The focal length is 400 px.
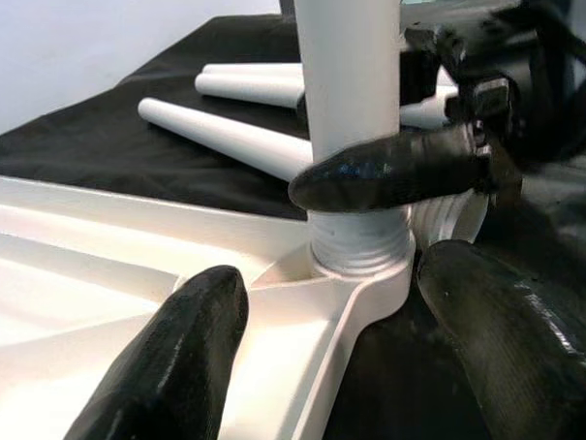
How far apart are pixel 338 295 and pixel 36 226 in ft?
0.84

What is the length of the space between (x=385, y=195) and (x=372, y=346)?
0.283 ft

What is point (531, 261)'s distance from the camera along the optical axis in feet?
0.73

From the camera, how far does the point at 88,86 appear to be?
0.59 m

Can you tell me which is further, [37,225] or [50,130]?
[50,130]

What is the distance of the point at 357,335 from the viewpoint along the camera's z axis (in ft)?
0.66

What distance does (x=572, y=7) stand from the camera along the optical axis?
0.444 ft

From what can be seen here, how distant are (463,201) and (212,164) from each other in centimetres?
22.4

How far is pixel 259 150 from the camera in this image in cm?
30.9

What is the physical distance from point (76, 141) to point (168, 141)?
0.12 m

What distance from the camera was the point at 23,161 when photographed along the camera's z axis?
1.396 ft

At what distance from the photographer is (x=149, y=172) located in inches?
13.98

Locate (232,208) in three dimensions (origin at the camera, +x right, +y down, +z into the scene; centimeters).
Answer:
(-4.4, -0.8, 29.1)

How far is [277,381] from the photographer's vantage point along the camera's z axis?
17.3 centimetres

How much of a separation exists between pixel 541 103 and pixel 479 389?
12.5cm

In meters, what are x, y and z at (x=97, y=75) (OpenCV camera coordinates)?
(-0.294, -0.218, 0.596)

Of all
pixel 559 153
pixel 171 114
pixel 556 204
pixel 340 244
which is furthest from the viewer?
pixel 171 114

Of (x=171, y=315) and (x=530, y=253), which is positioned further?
(x=530, y=253)

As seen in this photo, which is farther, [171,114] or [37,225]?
[171,114]

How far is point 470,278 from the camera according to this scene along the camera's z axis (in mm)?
81

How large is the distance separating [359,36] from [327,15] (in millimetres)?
14

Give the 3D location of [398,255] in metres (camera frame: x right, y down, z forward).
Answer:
(0.054, 0.018, 0.201)

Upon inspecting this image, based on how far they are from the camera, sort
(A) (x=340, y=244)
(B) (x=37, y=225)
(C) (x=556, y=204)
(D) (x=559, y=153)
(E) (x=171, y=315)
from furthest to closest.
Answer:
(B) (x=37, y=225) → (C) (x=556, y=204) → (A) (x=340, y=244) → (D) (x=559, y=153) → (E) (x=171, y=315)
